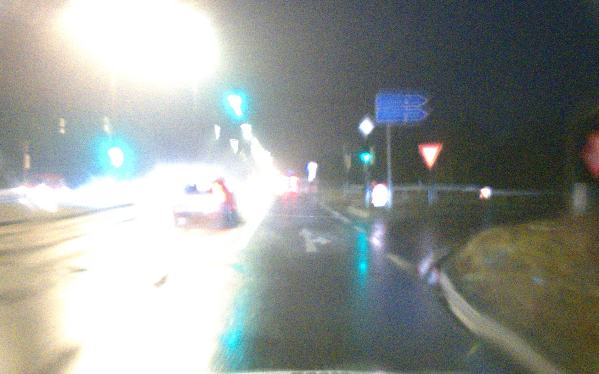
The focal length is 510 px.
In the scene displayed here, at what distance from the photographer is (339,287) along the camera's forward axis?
7115 mm

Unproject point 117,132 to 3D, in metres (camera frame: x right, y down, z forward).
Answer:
(-9.29, -2.65, 26.07)

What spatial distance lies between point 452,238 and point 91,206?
1510 centimetres

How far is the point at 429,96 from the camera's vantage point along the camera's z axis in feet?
81.6

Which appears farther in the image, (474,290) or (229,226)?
(229,226)

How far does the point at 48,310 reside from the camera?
18.8 feet

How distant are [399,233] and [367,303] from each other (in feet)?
56.6

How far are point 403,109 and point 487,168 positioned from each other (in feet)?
37.7

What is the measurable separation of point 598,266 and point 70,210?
672 inches

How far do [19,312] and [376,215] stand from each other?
1884 centimetres

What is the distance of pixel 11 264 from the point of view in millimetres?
8313

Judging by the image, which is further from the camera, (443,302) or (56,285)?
(56,285)

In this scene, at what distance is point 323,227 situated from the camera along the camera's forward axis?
15.1 meters

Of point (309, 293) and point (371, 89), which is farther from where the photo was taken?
point (371, 89)

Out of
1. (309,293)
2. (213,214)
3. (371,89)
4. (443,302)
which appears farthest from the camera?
(371,89)

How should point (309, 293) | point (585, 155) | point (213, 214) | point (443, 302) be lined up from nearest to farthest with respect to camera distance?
point (443, 302), point (309, 293), point (213, 214), point (585, 155)

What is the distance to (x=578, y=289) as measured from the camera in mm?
6319

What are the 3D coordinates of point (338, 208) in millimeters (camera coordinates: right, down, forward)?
(1895, 985, 24450)

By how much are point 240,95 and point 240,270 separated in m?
19.0

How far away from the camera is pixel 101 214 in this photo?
65.3 feet

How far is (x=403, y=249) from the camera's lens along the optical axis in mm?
10814

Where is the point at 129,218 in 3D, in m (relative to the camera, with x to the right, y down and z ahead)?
(-6.03, 1.06, 18.11)

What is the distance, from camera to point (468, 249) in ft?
32.6
